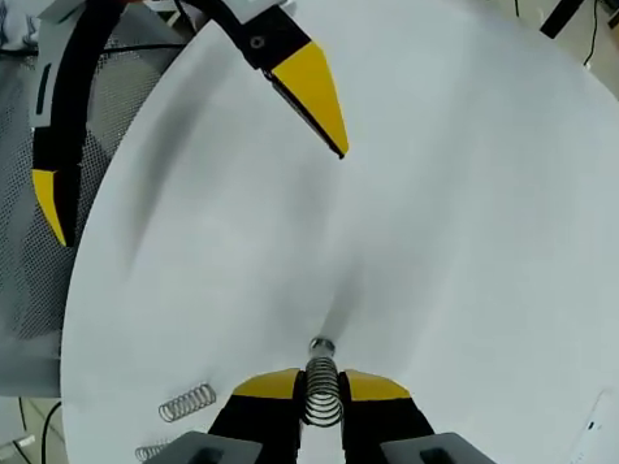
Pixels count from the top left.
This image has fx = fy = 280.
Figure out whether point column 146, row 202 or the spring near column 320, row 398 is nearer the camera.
It looks like the spring near column 320, row 398 is nearer.
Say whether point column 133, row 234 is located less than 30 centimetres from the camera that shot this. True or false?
True
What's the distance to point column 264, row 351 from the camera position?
16.8 centimetres.
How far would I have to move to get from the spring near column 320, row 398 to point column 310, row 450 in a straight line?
roughly 10.8 centimetres
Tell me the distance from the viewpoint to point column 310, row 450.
About 15.2 centimetres from the camera.
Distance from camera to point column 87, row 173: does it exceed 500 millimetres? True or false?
False
